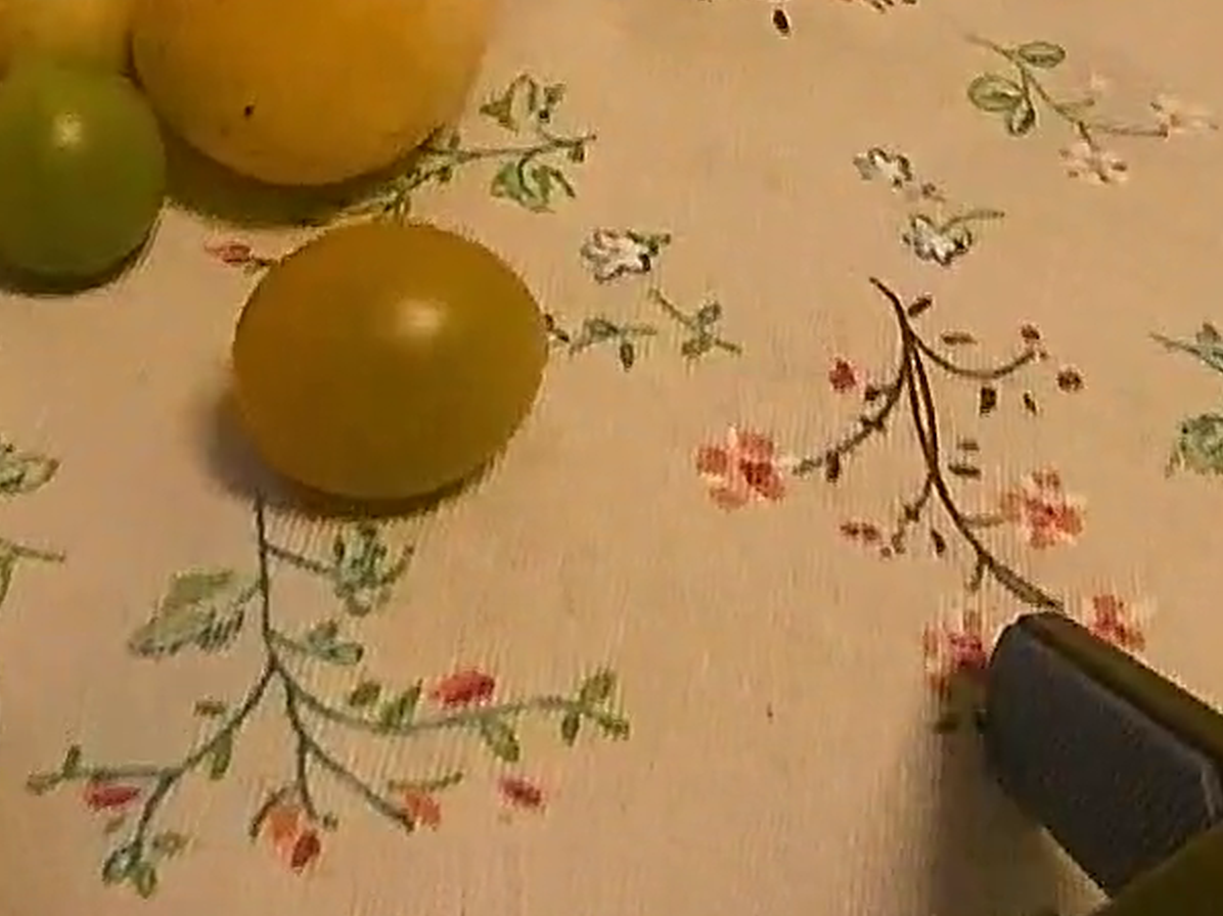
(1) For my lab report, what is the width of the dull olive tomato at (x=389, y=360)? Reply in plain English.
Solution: Maybe 3.1 cm.
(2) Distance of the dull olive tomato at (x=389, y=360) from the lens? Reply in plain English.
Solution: I'd estimate 15.0 cm.
